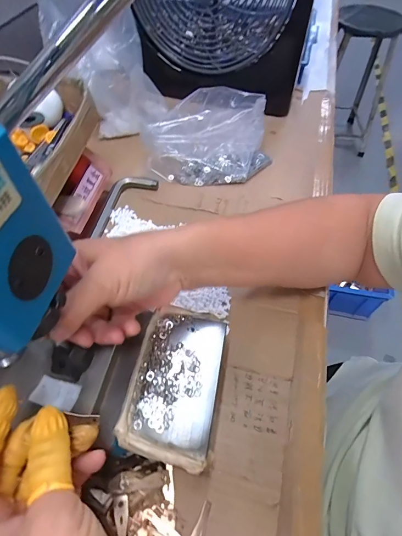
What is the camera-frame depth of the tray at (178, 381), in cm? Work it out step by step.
Opposite edges: (204, 314), (157, 461)
Physical span across the line of sight ~ 12.7 cm
Span in pixels = sqrt((204 - 157)**2 + (461 - 314)**2) = 154 px
Focal length ~ 320 px
Depth = focal length * physical span / span in pixels = 320 * 12.7 / 154 = 26.4 cm
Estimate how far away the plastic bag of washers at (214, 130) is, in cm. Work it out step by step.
Opposite edges: (142, 134), (263, 134)
Physical span across the line of sight ~ 17.2 cm
Span in pixels = 263 - 142 = 121 px
Depth = focal length * physical span / span in pixels = 320 * 17.2 / 121 = 45.5 cm
